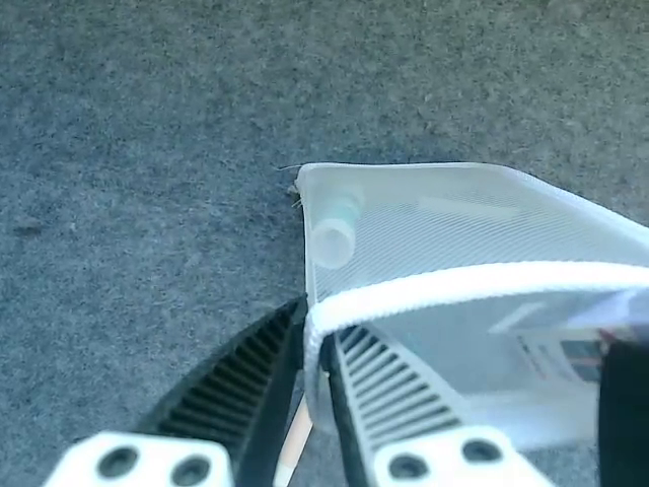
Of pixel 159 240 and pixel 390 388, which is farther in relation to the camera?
pixel 159 240

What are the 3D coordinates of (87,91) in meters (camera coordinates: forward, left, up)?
(0.313, 0.161, 0.104)

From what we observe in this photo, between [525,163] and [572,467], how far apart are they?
0.193 metres

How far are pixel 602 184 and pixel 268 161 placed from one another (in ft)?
0.735

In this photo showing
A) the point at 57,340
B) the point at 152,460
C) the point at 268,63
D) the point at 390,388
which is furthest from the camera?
the point at 268,63

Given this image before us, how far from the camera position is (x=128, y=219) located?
0.986ft

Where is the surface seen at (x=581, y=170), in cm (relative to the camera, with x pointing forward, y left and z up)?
(30.7, -17.2, 4.9)

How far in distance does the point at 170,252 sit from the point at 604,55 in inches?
12.88

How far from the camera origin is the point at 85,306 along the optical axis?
11.51 inches

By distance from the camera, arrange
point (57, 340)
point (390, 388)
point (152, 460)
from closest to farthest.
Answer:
point (152, 460) → point (390, 388) → point (57, 340)

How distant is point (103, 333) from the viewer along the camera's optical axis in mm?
290

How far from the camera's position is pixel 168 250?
0.298m

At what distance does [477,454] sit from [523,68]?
310mm

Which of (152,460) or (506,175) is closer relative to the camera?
(152,460)

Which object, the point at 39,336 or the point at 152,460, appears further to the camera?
the point at 39,336

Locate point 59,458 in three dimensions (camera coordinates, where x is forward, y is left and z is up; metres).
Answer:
(0.279, 0.161, -0.130)

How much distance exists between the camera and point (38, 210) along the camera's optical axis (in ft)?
0.987

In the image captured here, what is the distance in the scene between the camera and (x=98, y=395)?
28.4cm

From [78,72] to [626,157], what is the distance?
0.377m

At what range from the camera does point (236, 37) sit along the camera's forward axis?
1.050ft

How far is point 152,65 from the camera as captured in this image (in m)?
0.317

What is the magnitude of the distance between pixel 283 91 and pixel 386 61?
7.5 centimetres

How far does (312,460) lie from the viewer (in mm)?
280
